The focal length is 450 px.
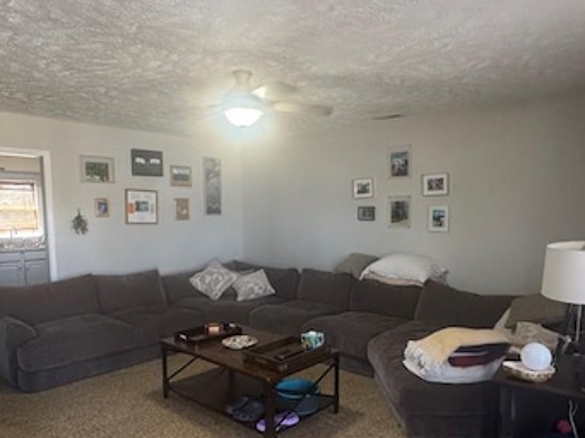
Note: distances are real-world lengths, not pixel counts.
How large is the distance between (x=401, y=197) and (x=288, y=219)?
1616 millimetres

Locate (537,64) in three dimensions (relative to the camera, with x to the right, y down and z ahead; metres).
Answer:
(1.57, -0.97, 2.92)

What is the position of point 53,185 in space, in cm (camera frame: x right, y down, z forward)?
(-241, -31, 462)

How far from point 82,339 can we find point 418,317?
288cm

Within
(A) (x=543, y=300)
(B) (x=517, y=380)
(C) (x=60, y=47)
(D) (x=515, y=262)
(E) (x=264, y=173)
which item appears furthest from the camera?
(E) (x=264, y=173)

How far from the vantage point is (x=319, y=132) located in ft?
17.4

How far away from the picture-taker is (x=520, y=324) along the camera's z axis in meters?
2.80

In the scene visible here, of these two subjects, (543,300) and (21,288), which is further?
(21,288)

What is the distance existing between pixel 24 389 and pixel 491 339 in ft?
11.2

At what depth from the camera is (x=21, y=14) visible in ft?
7.29

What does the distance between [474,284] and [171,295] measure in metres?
3.17

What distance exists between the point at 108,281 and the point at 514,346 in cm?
376

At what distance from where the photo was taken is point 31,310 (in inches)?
155

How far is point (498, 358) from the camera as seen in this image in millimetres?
2537

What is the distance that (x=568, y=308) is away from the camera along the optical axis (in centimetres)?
234

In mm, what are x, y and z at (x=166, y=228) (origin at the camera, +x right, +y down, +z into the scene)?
(-1531, 143, 5521)

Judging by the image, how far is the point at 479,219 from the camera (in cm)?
414

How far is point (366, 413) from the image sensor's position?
301 cm

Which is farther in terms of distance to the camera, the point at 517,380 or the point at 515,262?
the point at 515,262

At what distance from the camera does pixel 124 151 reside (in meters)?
5.13

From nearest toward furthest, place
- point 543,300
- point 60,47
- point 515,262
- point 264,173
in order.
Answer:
point 60,47
point 543,300
point 515,262
point 264,173

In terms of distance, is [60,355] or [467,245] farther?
[467,245]

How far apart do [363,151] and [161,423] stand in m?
3.38
